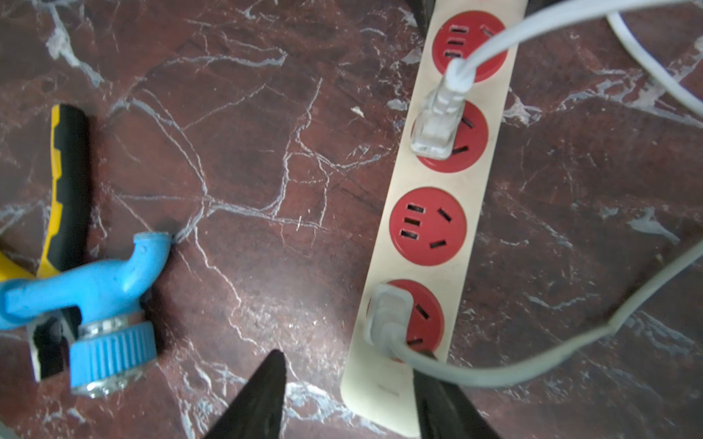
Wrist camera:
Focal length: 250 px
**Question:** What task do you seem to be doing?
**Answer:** I seem to be plugging in or unplugging plugs at a power strip.

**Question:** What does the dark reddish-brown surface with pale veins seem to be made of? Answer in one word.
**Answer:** Marble

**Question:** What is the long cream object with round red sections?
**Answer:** It is a power strip with several outlets.

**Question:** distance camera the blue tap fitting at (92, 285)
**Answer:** 14.9 cm

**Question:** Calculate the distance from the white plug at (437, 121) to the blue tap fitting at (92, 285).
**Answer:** 21.0 cm

